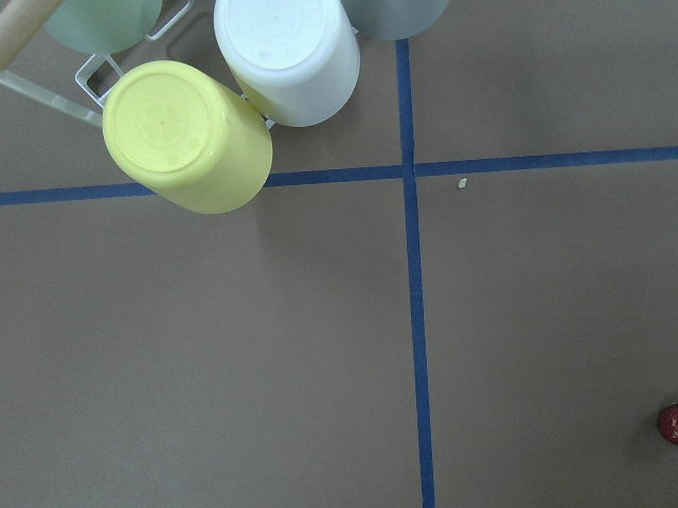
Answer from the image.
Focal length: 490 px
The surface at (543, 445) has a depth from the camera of 37.5 cm.
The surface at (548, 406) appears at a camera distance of 37.4 cm.
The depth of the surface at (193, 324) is 38.2 cm.
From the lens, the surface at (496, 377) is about 37.4 cm away.
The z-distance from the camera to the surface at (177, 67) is 21.8 cm.
